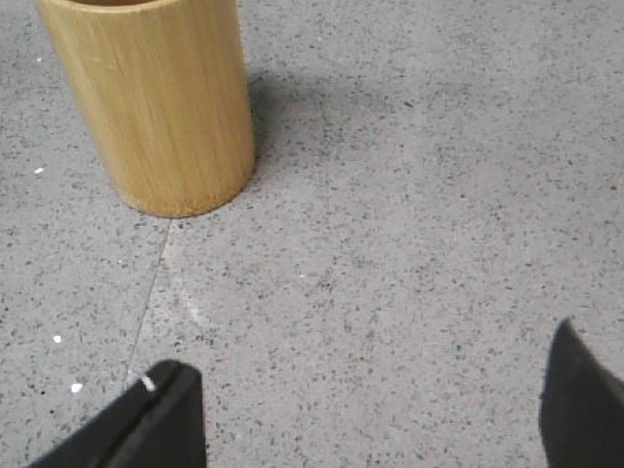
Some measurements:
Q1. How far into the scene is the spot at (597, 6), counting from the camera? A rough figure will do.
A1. 0.45 m from the camera.

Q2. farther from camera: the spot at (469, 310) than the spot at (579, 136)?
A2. Nope

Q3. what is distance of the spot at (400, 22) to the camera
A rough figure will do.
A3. 0.45 m.

